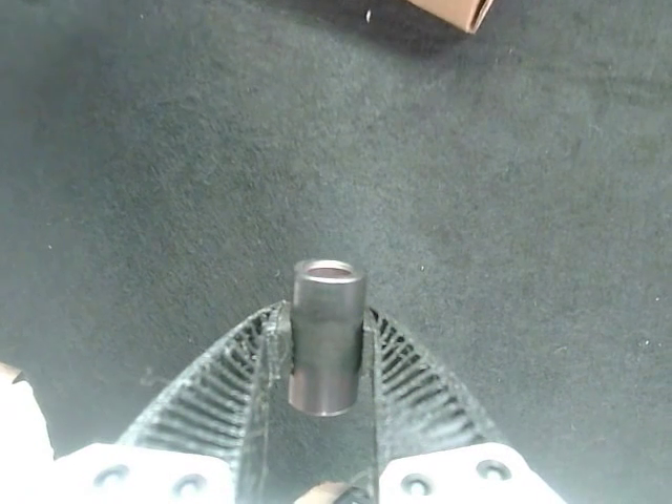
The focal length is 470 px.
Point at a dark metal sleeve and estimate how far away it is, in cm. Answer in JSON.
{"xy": [329, 337], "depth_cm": 12.1}
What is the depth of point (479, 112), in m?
0.228
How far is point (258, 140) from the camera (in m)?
0.240
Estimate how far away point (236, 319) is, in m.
0.237
